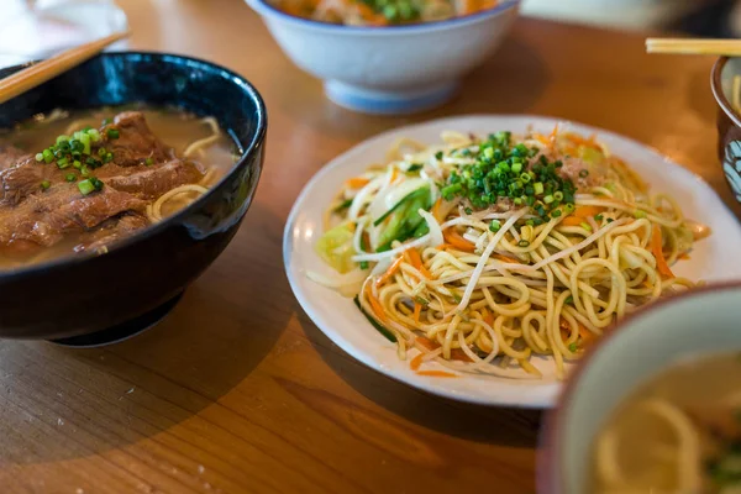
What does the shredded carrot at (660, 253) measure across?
Roughly 0.2 inches

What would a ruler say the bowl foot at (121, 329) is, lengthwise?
Roughly 2.8 inches

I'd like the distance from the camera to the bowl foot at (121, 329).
Roughly 18.0 inches

